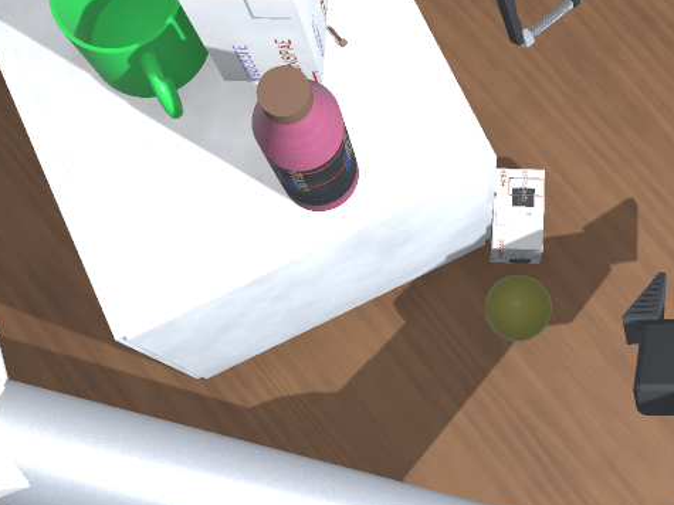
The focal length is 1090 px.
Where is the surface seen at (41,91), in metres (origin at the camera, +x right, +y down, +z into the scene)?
(-0.209, -0.114, 0.792)

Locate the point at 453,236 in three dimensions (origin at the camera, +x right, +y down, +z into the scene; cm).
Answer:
(9.5, -1.3, 87.8)

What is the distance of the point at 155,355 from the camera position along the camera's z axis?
826mm

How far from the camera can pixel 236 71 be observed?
0.76 meters

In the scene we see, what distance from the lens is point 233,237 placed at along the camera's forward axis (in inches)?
29.55

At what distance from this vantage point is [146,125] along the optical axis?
0.78 meters

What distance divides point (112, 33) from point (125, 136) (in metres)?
0.08

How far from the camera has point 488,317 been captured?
907mm

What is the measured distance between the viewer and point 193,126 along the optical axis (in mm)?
773

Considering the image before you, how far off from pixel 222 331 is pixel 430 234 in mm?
176

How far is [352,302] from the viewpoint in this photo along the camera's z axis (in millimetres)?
940

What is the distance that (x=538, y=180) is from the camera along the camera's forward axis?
912mm
